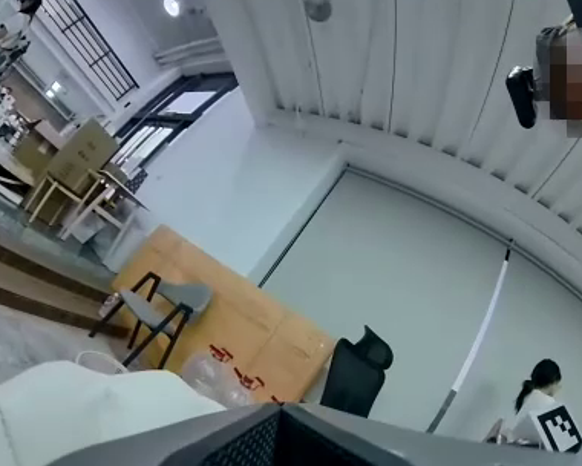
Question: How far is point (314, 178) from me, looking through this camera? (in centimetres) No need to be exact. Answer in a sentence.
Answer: Measured from the camera, point (314, 178) is 210 centimetres away.

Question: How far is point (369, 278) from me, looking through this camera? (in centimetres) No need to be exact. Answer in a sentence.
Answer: Measured from the camera, point (369, 278) is 170 centimetres away.

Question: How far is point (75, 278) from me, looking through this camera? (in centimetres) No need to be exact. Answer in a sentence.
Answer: Measured from the camera, point (75, 278) is 128 centimetres away.

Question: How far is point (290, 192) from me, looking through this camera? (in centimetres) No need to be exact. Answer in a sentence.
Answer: Measured from the camera, point (290, 192) is 206 centimetres away.

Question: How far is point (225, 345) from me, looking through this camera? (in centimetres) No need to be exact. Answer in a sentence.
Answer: Measured from the camera, point (225, 345) is 135 centimetres away.

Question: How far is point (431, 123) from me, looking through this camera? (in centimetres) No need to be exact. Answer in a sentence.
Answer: Measured from the camera, point (431, 123) is 178 centimetres away.

